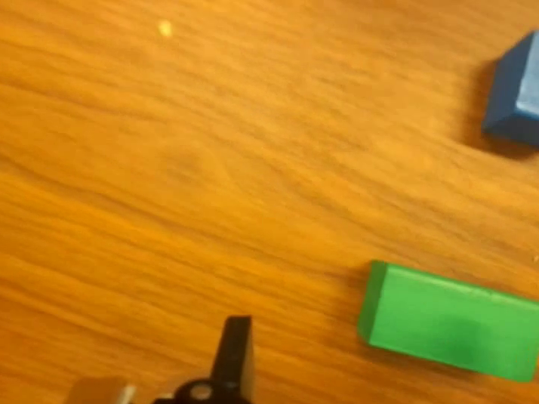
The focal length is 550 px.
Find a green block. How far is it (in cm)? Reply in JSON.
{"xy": [441, 319], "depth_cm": 20.4}
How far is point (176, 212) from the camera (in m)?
0.23
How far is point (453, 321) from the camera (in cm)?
20.5
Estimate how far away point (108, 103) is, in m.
0.22
